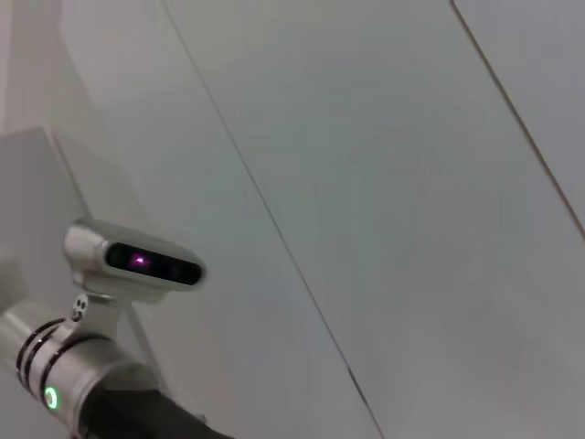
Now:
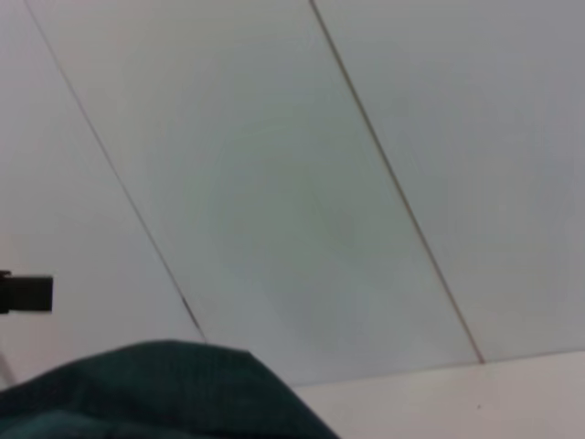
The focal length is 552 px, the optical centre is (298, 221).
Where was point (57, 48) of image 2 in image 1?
[240, 132]
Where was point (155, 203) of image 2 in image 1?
[326, 277]
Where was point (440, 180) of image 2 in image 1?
out of view
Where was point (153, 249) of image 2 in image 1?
[322, 322]
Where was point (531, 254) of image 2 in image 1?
out of view
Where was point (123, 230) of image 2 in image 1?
[294, 300]
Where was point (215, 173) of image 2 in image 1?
[389, 251]
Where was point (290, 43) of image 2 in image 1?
[476, 123]
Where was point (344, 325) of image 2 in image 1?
[538, 427]
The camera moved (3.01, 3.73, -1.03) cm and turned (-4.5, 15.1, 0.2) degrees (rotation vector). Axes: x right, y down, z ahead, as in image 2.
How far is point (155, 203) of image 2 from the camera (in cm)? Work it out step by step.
In image 1: (326, 277)
Lens distortion: small
With the camera's turn undone = (326, 277) rotated by (4.5, -15.1, -0.2) degrees = (179, 234)
Disparity in y = 234 - 203 = 31 px
Pixels from centre = 234 - 221 = 13 px
Depth = (focal length * move down - pixels from centre * move ahead) / disparity = (552 * 3.73 - 13 * (-1.03)) / 31 = (2058.96 - (-13.39)) / 31 = 2072.35 / 31 = 66.8 cm
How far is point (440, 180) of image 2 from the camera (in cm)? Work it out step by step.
In image 1: out of view, so can't triangulate
Depth ~ 46.3 cm
